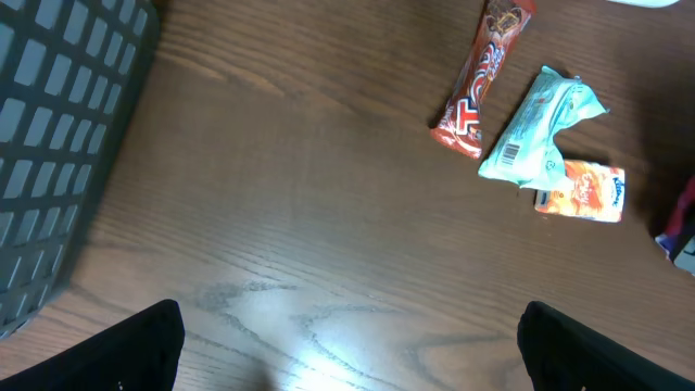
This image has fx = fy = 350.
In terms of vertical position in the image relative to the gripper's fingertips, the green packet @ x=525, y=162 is further up.
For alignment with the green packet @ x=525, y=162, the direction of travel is right.
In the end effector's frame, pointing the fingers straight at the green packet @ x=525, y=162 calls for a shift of 6.5 inches to the right and 1.8 inches down.
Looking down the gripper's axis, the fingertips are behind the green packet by 9.5 inches.
